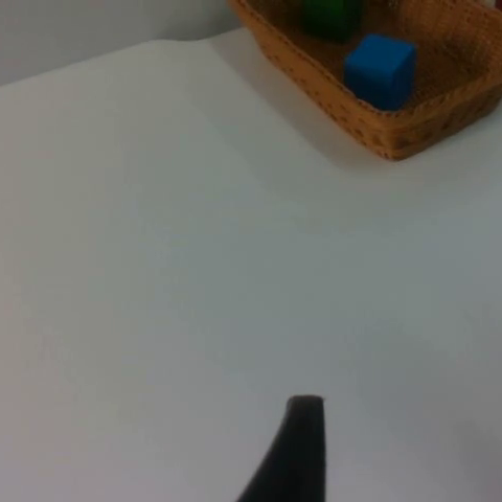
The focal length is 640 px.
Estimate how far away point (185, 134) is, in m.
0.623
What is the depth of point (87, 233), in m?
0.544
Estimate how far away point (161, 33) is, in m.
0.734
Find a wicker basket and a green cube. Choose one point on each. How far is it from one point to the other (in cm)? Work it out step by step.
Wicker basket: pixel (475, 51), depth ≈ 63.2 cm
Green cube: pixel (334, 20), depth ≈ 67.0 cm
Offset in the image plane ≈ 14.3 cm
Depth offset = 67.0 - 63.2 = 3.8 cm
Straight-line distance = √(offset in the image plane² + depth offset²) = √(14.3² + 3.8²) = 14.8 cm
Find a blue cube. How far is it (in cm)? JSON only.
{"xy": [380, 67], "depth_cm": 57.0}
